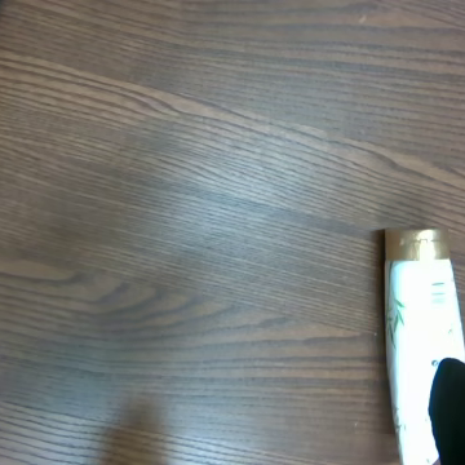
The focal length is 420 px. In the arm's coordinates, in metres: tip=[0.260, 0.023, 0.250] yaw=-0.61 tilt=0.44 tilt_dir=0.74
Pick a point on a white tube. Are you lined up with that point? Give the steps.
White tube: at (425, 333)
Where the gripper would land: (170, 266)
Error right in the image ≈ 0.200 m
Error up in the image ≈ -0.049 m
Image right, in the arm's axes = (cos(yaw), sin(yaw)) = (cos(-0.61), sin(-0.61)) = (0.820, -0.573)
Image up, in the arm's axes = (-sin(yaw), cos(yaw)) = (0.573, 0.820)
Move = error right * image right + error up * image up = 0.200 * (0.820, -0.573) + (-0.049) * (0.573, 0.820) = (0.136, -0.155) m
New position = tip + move = (0.260, 0.023) + (0.136, -0.155) = (0.396, -0.132) m
Distance to move = sqrt(0.136^2 + (-0.155)^2) = 0.206 m
Lined up (within 0.02 m)? 0.206 >= 0.02, so no
